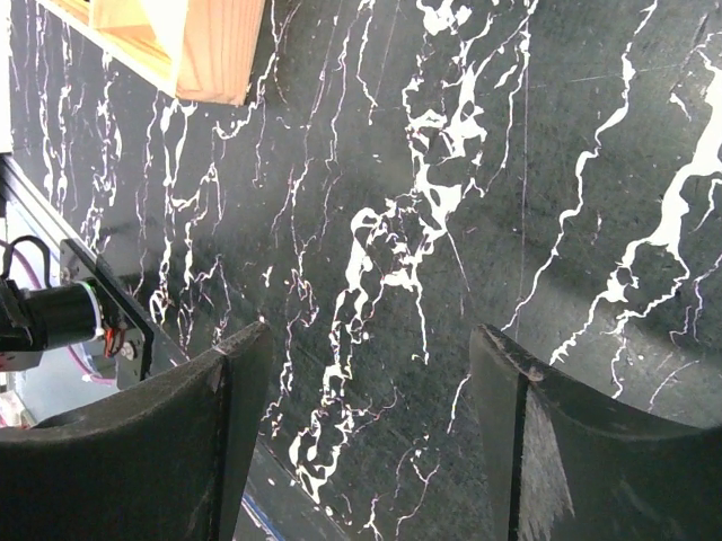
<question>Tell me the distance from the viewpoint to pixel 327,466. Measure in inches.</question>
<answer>Pixel 327,466 sits about 13.1 inches away.</answer>
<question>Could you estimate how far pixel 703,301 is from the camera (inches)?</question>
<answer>Maybe 6.7 inches.</answer>
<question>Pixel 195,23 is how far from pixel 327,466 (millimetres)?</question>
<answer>I'd say 283 millimetres.</answer>
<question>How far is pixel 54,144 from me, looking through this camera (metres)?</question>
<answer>0.555 metres or so.</answer>
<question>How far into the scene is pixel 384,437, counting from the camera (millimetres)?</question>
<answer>Looks like 294 millimetres.</answer>
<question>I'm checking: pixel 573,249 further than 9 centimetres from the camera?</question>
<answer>Yes</answer>
